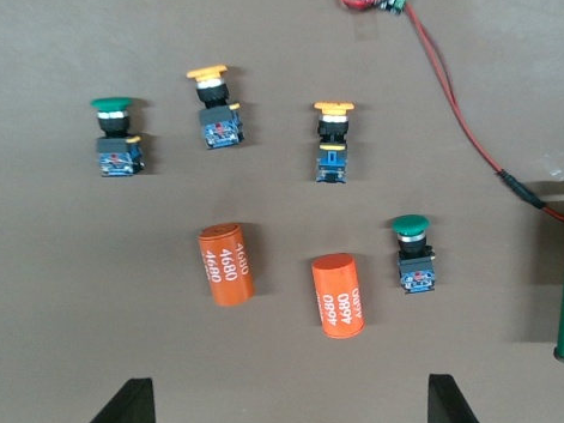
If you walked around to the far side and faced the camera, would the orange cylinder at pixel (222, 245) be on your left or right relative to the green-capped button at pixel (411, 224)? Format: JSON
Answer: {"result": "right"}
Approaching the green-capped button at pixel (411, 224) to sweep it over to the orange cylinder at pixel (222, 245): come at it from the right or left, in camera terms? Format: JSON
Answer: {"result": "right"}
